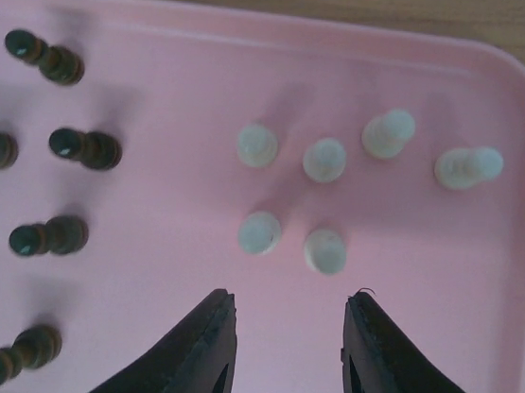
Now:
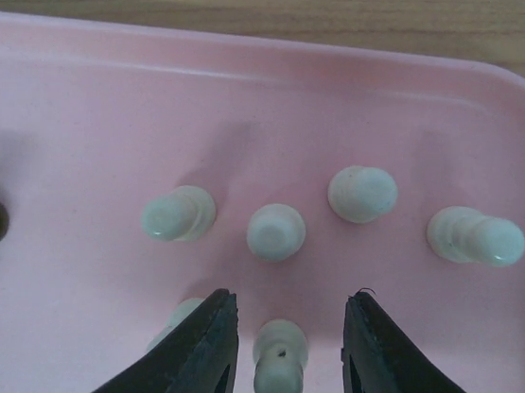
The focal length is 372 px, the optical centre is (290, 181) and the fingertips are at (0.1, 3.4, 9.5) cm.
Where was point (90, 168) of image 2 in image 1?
[184, 114]
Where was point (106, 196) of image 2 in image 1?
[196, 135]
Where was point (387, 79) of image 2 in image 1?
[407, 53]
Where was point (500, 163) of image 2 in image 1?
[490, 119]
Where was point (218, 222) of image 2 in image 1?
[280, 156]
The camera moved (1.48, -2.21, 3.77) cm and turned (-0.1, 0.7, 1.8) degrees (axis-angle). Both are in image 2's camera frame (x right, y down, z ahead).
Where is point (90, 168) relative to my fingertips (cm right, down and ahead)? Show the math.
In image 1: (184, 114)
Lens distortion: small
Corrected for the turn = (184, 114) rotated by (0.1, -0.7, -1.8) degrees = (177, 117)
Parallax in x = 177 - 90 = 87 px
Pixels from centre = 177 - 290 = -113 px
Depth = (focal length · move right - pixels from centre · move ahead) / parallax = (372 · 1.48 - (-113) · 3.77) / 87 = (550.56 - (-426.01)) / 87 = 976.57 / 87 = 11.2 cm
Right of the camera = (x - centre x) · depth / focal length = (90 - 290) · 11.2 / 372 = -6.0 cm
Down from the camera = (y - centre y) · depth / focal length = (168 - 181) · 11.2 / 372 = -0.4 cm
From the fingertips = (right, down, depth) - fingertips = (-6.0, -0.4, 11.2) - (0.1, 3.4, 9.5) = (-6.1, -3.8, 1.7) cm
Is that point where the fingertips would close? no
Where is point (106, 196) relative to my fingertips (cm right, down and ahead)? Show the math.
In image 1: (196, 135)
Lens distortion: small
Corrected for the turn = (196, 135) rotated by (0.1, -0.7, -1.8) degrees = (190, 137)
Parallax in x = 190 - 106 = 84 px
Pixels from centre = 190 - 290 = -100 px
Depth = (focal length · move right - pixels from centre · move ahead) / parallax = (372 · 1.48 - (-100) · 3.77) / 84 = (550.56 - (-377)) / 84 = 927.56 / 84 = 11.0 cm
Right of the camera = (x - centre x) · depth / focal length = (106 - 290) · 11.0 / 372 = -5.4 cm
Down from the camera = (y - centre y) · depth / focal length = (196 - 181) · 11.0 / 372 = 0.4 cm
From the fingertips = (right, down, depth) - fingertips = (-5.4, 0.4, 11.0) - (0.1, 3.4, 9.5) = (-5.5, -3.0, 1.5) cm
Is that point where the fingertips would close? no
